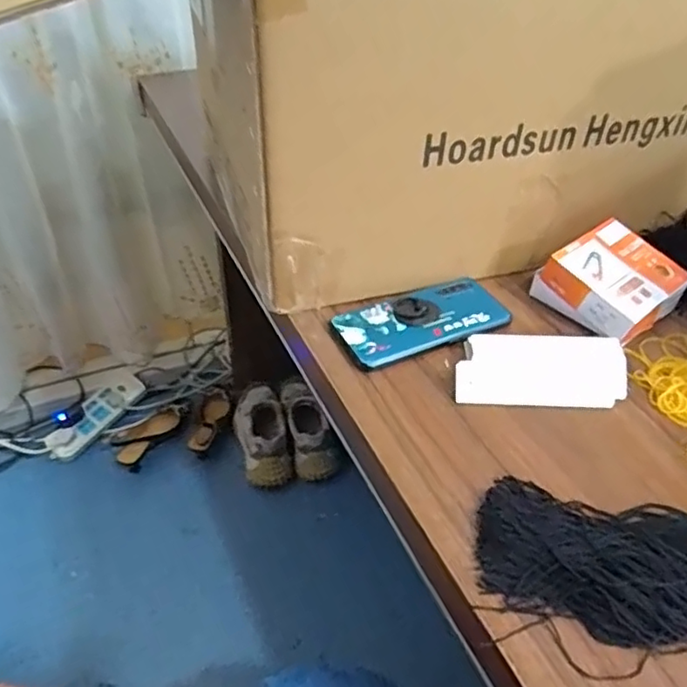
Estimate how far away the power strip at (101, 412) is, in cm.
143.0
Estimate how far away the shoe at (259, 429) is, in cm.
139.3
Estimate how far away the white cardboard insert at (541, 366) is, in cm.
52.5
